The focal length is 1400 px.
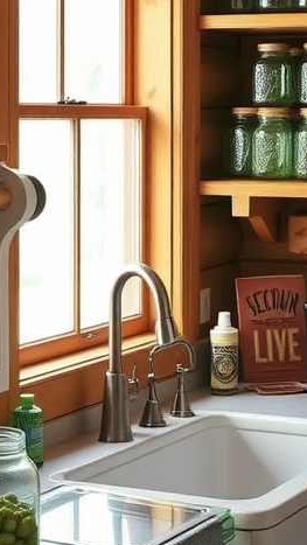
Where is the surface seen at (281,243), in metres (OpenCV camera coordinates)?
(0.36, -0.08, 3.97)

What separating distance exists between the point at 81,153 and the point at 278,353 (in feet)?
2.65

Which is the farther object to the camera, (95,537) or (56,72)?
(56,72)

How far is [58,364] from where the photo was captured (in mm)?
3132

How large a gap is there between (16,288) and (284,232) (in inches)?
51.5

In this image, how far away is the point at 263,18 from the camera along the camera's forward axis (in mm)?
3566

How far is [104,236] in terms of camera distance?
3.46 m

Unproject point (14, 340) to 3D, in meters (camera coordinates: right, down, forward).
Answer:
(-0.28, 0.14, 2.83)

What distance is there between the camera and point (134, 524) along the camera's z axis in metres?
2.29

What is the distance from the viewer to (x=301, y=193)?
3.58 m

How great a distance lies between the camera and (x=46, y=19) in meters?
3.14

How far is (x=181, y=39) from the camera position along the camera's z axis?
3546 mm

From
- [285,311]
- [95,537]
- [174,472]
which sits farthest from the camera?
[285,311]

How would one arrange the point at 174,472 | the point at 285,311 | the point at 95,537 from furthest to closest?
the point at 285,311 → the point at 174,472 → the point at 95,537

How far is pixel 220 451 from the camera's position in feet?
10.7

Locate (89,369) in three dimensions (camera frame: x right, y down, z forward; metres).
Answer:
(-0.14, 0.22, 3.16)

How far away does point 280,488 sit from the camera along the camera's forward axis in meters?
2.57

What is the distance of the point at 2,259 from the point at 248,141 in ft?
5.06

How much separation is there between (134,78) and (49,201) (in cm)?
57

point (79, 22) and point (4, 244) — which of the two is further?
point (79, 22)

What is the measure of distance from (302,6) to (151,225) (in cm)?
69

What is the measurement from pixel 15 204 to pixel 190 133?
138 centimetres

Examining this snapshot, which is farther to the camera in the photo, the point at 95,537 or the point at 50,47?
the point at 50,47
